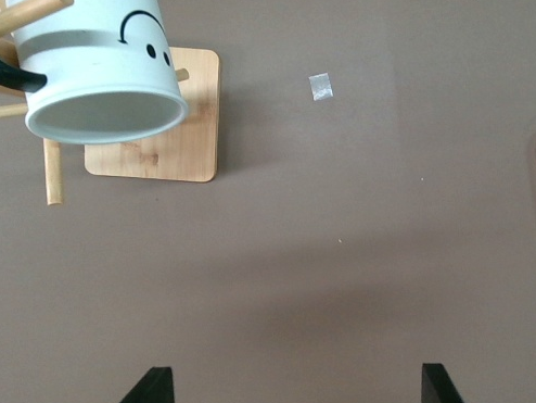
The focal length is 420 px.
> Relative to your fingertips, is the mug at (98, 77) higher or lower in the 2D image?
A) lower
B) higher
B) higher
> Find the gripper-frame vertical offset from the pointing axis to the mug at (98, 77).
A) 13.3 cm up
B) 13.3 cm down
A) 13.3 cm up
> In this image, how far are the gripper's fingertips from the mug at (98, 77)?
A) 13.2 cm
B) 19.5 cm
B) 19.5 cm
